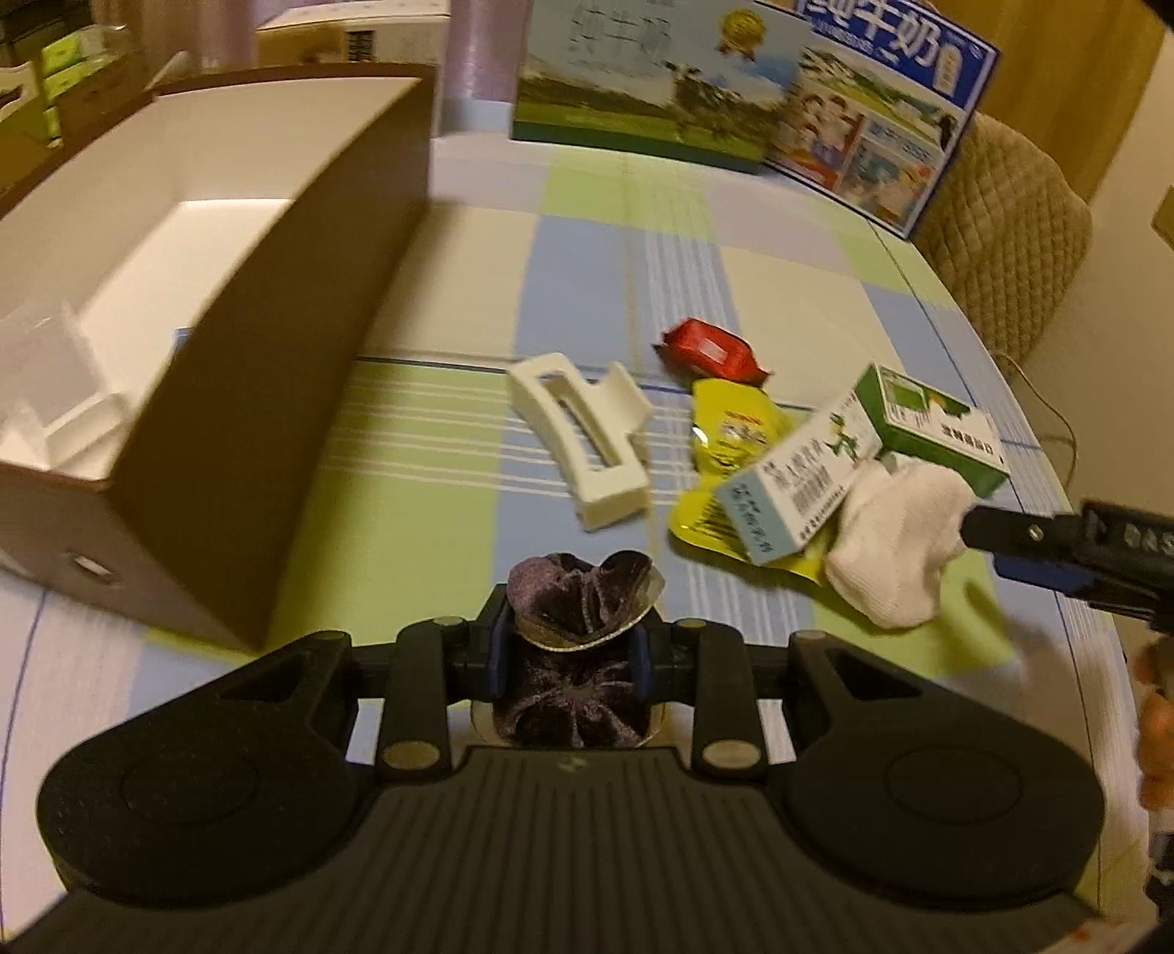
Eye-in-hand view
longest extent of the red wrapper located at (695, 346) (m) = 0.059
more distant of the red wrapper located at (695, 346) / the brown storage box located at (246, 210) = brown storage box
